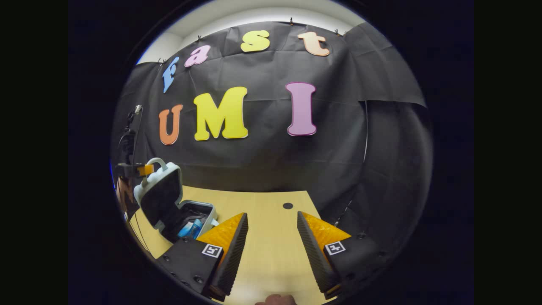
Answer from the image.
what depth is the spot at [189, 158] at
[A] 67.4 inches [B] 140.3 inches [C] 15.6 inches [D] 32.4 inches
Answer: D
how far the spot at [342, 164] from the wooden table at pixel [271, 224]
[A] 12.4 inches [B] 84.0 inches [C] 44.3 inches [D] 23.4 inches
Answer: D
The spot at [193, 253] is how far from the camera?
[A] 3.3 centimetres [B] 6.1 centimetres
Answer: B
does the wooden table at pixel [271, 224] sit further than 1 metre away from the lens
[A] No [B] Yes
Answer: A
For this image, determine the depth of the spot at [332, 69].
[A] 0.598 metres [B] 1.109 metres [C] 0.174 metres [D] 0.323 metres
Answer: A
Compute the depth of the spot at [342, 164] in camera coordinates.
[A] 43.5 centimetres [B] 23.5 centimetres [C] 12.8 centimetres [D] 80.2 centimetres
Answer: D
